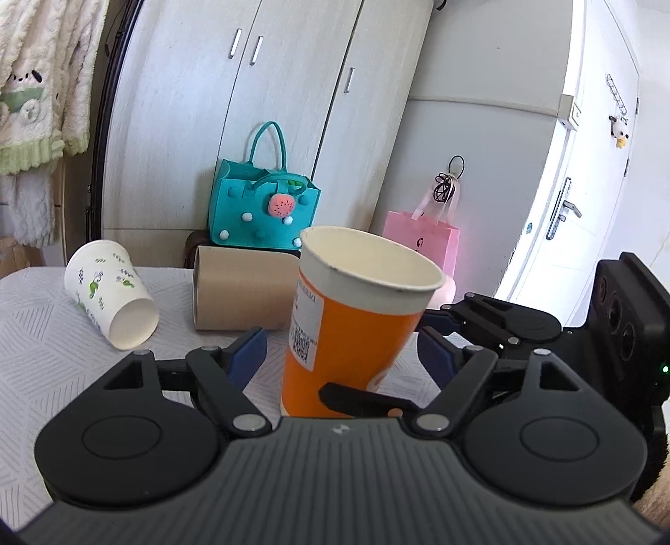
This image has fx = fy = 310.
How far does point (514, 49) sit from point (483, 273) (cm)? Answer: 78.3 cm
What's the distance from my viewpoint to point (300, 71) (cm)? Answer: 87.9 cm
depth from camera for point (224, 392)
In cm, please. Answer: 7.2 cm
